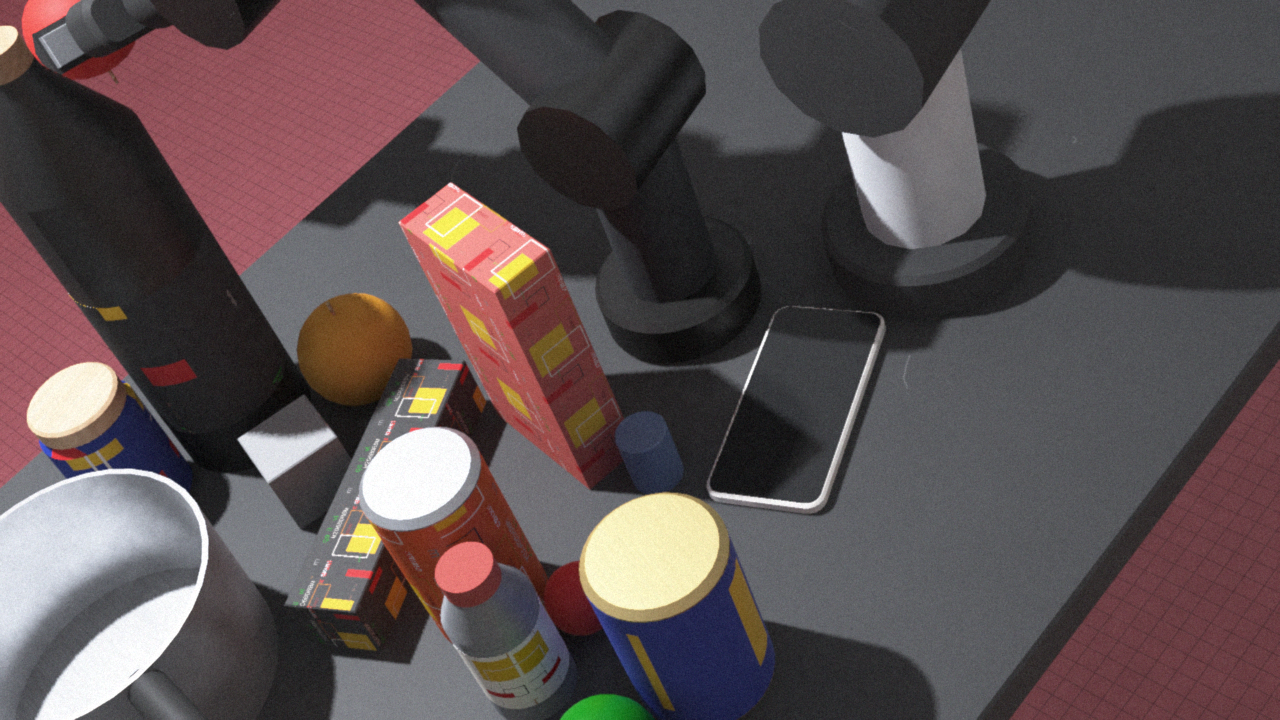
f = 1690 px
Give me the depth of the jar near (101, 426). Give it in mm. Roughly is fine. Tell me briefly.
Depth: 996 millimetres.

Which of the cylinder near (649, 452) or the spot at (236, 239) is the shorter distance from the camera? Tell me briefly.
The nearer one is the cylinder near (649, 452).

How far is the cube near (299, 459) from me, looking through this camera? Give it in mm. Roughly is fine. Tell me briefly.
It's roughly 997 millimetres from the lens.

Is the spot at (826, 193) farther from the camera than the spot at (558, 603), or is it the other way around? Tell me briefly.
Looks like the spot at (826, 193).

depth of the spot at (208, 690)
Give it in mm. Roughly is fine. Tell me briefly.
Close to 900 millimetres.

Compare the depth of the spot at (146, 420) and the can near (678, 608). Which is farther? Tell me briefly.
I'd go with the spot at (146, 420).

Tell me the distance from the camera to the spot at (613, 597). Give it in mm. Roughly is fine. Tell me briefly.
Its depth is about 790 millimetres.

